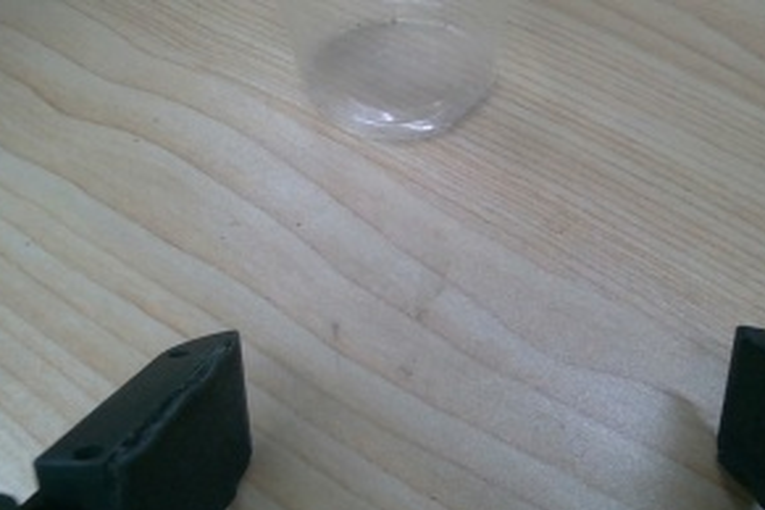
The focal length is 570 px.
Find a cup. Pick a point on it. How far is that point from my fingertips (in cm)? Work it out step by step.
Where the fingertips would meet: at (478, 348), depth ~ 11.2 cm
Cup: at (393, 56), depth ~ 15.0 cm
Forward = object depth - fingertip depth = 15.0 - 11.2 = 3.8 cm
Right of the fingertips ~ -1.9 cm
Down from the fingertips ~ -7.4 cm
Distance = sqrt(forward**2 + right**2 + down**2) = sqrt(3.8**2 + (-1.9)**2 + (-7.4)**2) = 8.5 cm
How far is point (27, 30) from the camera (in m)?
0.16
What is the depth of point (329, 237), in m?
0.12
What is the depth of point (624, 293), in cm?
11.5
